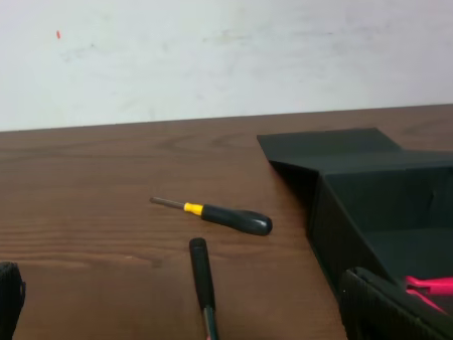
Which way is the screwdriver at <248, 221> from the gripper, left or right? Right
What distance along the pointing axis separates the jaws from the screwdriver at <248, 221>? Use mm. 214 millimetres
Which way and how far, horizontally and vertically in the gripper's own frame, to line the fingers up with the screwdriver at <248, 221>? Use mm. 69 millimetres to the right, 131 millimetres down
